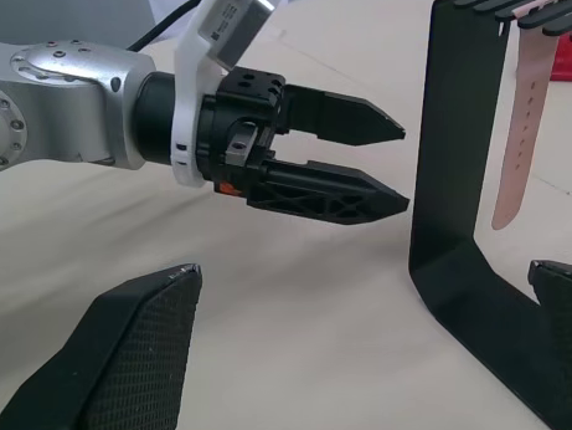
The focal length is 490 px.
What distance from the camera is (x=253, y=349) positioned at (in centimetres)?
26.9

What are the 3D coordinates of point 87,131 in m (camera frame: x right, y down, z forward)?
(-0.094, -0.040, 0.239)

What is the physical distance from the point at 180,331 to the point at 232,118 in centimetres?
15.9

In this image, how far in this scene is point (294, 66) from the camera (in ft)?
1.811

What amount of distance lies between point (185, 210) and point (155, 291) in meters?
0.298

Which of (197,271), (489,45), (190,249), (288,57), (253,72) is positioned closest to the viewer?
(197,271)

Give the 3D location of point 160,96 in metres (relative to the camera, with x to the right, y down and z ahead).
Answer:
(-0.060, -0.057, 0.240)

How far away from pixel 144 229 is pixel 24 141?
13.6 cm

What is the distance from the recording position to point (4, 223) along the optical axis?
0.389 metres

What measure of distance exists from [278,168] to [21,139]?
0.118 meters

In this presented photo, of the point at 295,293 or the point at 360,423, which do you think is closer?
the point at 360,423

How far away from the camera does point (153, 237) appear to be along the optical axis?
0.351 m

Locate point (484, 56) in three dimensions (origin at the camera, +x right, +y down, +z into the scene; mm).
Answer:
(81, -65, 197)

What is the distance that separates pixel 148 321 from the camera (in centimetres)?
7.4

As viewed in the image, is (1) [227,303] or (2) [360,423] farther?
(1) [227,303]

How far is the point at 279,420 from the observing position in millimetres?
235

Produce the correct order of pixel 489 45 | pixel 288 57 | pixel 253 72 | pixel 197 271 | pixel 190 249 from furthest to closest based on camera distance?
pixel 288 57
pixel 190 249
pixel 253 72
pixel 489 45
pixel 197 271

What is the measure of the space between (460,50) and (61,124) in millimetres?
180

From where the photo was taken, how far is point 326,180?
0.745 feet

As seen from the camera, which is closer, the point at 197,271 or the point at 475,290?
the point at 197,271

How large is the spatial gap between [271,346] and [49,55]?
181 mm

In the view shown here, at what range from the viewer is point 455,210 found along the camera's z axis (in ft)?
0.847

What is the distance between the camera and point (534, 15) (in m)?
0.165
